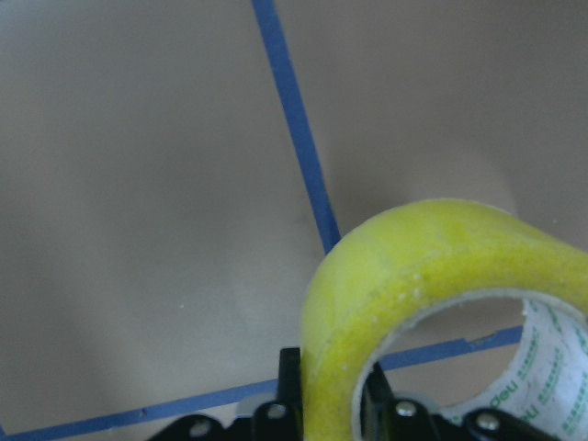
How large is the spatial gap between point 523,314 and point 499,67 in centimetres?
12.2

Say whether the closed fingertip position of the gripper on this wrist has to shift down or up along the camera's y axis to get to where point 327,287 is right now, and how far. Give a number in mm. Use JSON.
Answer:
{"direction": "up", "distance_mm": 34}

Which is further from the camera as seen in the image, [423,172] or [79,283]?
[79,283]

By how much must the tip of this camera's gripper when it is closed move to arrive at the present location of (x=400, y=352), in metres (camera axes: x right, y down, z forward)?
(0.045, 0.014, 0.074)

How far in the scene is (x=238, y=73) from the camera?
0.201m

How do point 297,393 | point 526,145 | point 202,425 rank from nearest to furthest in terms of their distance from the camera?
point 202,425, point 297,393, point 526,145

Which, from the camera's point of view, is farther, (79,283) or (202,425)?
(79,283)

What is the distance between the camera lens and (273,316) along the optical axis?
234 mm

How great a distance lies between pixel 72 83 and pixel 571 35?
232 millimetres

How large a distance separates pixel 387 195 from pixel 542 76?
3.41 inches

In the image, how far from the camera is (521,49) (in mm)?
189

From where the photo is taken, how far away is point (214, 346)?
0.795 feet

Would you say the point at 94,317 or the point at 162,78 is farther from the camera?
the point at 94,317

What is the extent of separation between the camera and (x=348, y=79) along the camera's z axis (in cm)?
19.8

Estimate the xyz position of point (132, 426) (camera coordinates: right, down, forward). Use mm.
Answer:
(-100, 126, 262)

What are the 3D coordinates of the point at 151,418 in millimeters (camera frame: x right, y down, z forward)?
(-88, 120, 259)

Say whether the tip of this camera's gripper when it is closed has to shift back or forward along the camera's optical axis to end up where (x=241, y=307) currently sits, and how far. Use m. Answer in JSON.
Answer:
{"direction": "forward", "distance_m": 0.074}

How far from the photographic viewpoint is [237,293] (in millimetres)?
232

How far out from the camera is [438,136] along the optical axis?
0.662ft

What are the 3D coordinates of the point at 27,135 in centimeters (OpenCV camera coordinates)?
(-13.7, -4.4, 21.6)

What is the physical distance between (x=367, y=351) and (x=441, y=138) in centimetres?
11.8

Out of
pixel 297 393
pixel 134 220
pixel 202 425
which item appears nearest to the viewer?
pixel 202 425

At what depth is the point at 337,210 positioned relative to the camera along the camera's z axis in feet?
0.706

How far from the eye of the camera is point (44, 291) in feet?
0.790

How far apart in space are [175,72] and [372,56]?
92mm

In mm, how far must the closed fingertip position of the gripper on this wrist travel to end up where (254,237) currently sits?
86

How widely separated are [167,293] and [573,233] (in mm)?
212
